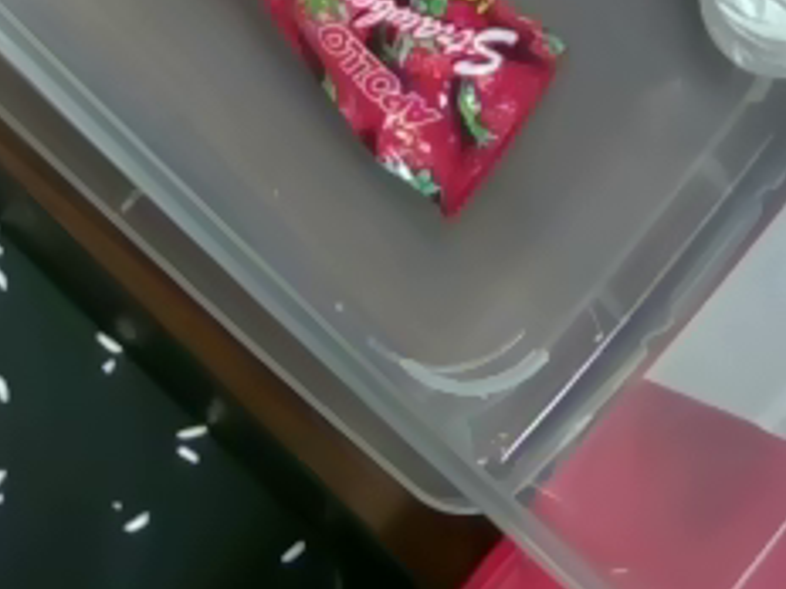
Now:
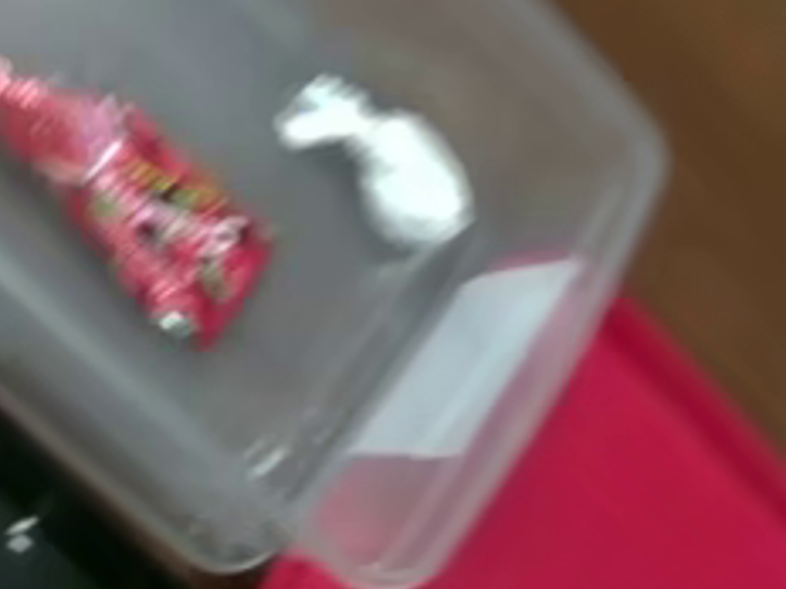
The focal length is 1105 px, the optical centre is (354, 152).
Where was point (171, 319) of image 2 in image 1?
[409, 166]
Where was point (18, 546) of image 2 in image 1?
[188, 456]
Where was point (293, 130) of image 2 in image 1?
out of view
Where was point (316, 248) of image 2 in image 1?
[619, 70]
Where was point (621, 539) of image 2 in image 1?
out of view
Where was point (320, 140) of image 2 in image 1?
out of view
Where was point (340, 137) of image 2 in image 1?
out of view
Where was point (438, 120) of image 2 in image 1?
out of view
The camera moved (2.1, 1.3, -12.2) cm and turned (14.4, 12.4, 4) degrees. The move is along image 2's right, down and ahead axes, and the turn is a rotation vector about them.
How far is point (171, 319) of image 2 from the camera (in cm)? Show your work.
In image 1: (409, 166)
Lens distortion: small
Without the rotation = (409, 166) rotated by (-14.4, -12.4, -4) degrees = (176, 458)
Shift in y = 458 − 319 = 139 px
Pixels from centre = 458 − 152 = 306 px
Depth = (focal length × move down − pixels from centre × move ahead) / shift = (1105 × 1.3 − 306 × (-12.2)) / 139 = (1436.5 − (-3733.2)) / 139 = 5169.7 / 139 = 37.2 cm
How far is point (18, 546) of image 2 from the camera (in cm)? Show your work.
In image 1: (188, 456)
Lens distortion: small
Without the rotation = (188, 456) rotated by (-14.4, -12.4, -4) degrees = (-69, 839)
Shift in y = 839 − 546 = 293 px
Pixels from centre = 839 − 152 = 687 px
Depth = (focal length × move down − pixels from centre × move ahead) / shift = (1105 × 1.3 − 687 × (-12.2)) / 293 = (1436.5 − (-8381.4)) / 293 = 9817.9 / 293 = 33.5 cm
